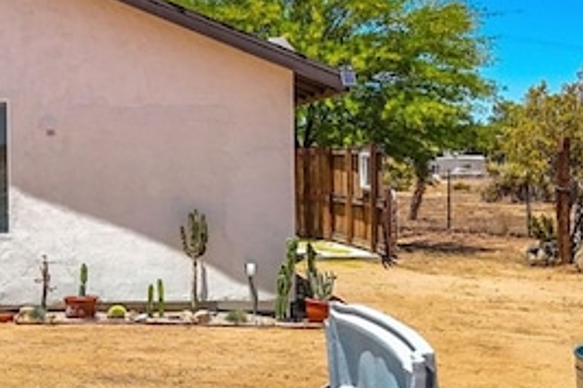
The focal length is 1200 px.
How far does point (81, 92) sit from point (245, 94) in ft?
6.44

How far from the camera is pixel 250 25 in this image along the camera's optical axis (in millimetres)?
24806

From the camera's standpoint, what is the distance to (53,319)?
547 inches

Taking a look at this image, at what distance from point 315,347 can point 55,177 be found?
393 centimetres

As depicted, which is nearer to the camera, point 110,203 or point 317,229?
point 110,203

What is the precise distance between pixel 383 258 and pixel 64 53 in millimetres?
9239

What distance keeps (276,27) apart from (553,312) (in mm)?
11041

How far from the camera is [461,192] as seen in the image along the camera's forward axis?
50.4 m

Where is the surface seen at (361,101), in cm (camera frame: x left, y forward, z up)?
(-140, 2494, 190)

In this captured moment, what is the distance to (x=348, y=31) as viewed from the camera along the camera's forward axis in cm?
2536

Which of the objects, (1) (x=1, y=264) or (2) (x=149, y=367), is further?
(1) (x=1, y=264)

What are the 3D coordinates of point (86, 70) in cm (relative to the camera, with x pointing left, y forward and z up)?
(245, 1416, 148)

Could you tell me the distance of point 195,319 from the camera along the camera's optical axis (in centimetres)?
1397

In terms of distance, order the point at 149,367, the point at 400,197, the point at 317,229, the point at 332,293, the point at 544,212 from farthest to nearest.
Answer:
the point at 400,197 > the point at 544,212 > the point at 317,229 > the point at 332,293 > the point at 149,367

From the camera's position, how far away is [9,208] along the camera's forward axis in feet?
46.3

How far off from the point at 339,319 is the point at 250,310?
8.89m

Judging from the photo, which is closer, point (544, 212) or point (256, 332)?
point (256, 332)

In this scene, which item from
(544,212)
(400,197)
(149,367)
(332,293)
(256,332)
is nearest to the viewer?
(149,367)

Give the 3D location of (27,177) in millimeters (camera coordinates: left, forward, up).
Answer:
(3162, 14109, 202)

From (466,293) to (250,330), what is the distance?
5139 millimetres

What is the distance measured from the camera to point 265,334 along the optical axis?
43.7 ft

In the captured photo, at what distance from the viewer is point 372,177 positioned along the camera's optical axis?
833 inches

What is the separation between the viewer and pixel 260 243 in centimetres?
1454
